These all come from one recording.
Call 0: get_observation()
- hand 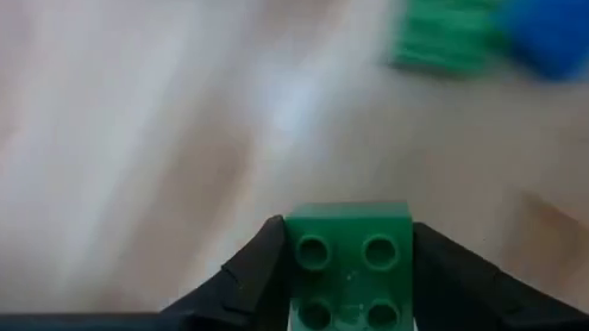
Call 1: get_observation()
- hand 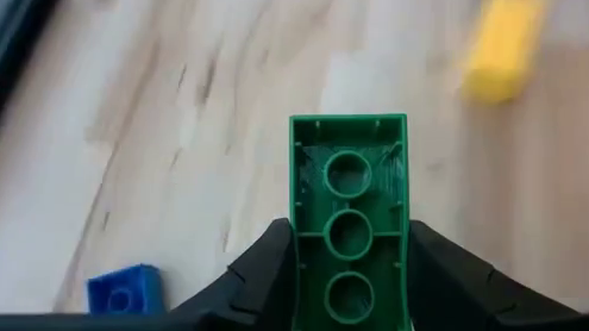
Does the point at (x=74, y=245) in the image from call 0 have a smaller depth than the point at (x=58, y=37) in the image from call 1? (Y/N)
Y
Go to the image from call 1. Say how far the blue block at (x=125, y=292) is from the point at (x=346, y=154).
approx. 152 mm
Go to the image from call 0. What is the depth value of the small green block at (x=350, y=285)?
approx. 91 mm
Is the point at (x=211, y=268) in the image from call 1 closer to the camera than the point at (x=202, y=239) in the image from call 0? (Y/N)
N
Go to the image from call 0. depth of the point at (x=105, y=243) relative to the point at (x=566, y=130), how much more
approx. 24 mm
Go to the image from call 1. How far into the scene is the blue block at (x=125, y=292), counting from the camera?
approx. 198 mm
